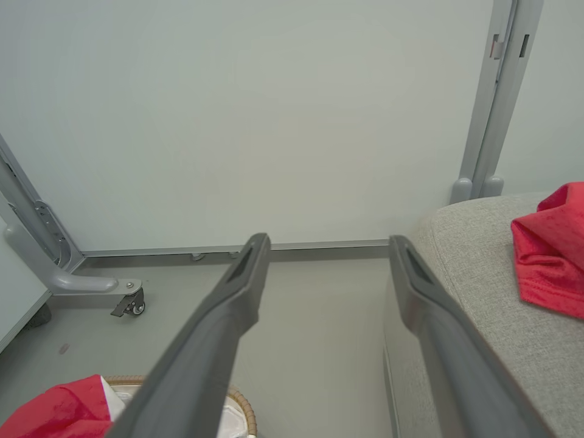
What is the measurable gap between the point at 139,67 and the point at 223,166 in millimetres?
223

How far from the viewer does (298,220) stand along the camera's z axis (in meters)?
0.697

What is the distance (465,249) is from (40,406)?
547mm

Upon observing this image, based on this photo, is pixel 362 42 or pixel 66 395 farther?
pixel 362 42

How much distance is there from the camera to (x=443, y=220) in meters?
0.343

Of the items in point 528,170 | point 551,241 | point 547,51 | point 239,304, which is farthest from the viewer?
point 528,170

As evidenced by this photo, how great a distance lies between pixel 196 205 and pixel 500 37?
0.671 m

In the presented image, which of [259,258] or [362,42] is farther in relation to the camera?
[362,42]

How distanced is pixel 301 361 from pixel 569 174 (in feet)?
2.197

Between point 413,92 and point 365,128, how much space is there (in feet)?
0.345

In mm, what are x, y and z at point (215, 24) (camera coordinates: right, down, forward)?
(-124, -316, 487)

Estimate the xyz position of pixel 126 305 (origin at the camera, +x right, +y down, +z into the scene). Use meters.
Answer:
(-0.362, 0.189, 0.681)

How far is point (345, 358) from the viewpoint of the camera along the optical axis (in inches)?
21.96

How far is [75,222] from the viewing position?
2.499ft

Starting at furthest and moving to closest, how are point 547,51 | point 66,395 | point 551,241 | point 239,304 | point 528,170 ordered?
point 528,170 → point 547,51 → point 66,395 → point 551,241 → point 239,304

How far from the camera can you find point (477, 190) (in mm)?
605

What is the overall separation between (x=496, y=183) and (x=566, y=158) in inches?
5.62

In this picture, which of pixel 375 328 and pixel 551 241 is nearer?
pixel 551 241

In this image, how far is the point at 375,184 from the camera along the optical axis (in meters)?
0.624

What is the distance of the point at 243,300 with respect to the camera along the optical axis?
0.280 ft

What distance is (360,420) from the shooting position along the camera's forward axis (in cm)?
47.0

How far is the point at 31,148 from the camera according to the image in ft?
2.140

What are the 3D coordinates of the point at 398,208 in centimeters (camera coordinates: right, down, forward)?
(24.1, -2.3, 65.4)
